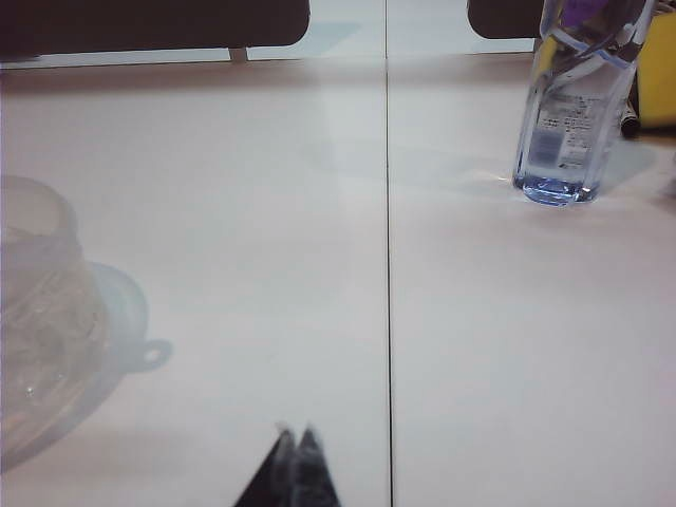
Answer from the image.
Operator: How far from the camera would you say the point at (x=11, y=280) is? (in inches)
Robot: 8.0 in
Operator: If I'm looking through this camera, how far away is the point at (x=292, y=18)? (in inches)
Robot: 24.0 in
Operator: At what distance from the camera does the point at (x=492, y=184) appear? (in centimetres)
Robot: 38.2 cm
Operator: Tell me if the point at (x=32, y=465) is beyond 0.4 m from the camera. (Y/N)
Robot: N
